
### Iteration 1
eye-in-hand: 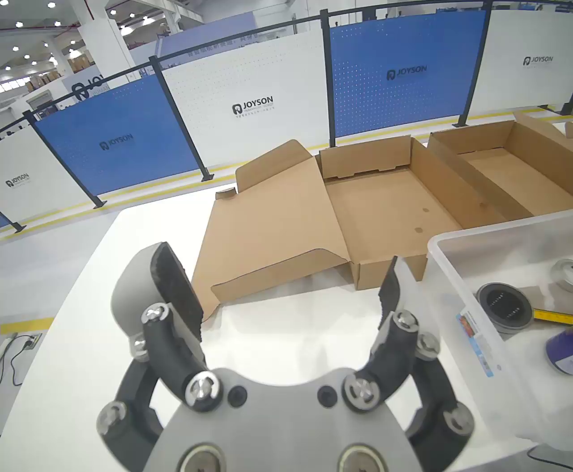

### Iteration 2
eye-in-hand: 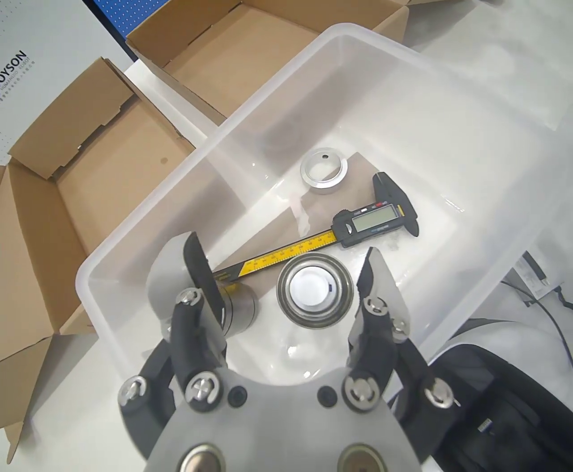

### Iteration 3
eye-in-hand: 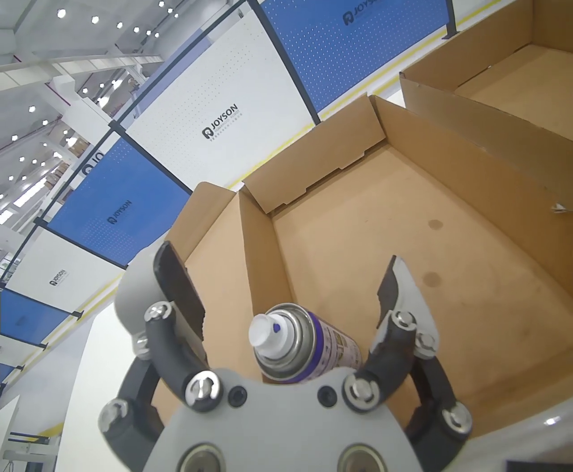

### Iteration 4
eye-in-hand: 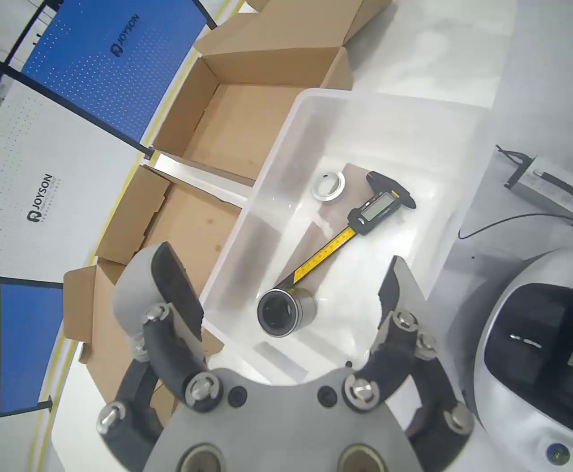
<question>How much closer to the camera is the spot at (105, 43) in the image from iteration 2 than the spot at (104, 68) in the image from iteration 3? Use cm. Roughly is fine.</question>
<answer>142 centimeters</answer>
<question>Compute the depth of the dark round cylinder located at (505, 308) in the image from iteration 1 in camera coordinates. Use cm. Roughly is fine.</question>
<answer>20 centimeters</answer>
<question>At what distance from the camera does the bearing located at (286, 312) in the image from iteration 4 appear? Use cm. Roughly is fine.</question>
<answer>23 centimeters</answer>
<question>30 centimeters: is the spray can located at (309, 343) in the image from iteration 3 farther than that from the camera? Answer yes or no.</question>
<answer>no</answer>
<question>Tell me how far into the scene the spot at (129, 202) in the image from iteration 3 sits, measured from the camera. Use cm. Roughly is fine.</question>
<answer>223 centimeters</answer>
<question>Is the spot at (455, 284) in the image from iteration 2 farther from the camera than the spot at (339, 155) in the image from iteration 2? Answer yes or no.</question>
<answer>no</answer>
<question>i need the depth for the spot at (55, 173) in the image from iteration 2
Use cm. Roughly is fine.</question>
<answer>33 centimeters</answer>
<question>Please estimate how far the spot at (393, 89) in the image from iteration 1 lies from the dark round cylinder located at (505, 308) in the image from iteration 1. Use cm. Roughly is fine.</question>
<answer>257 centimeters</answer>
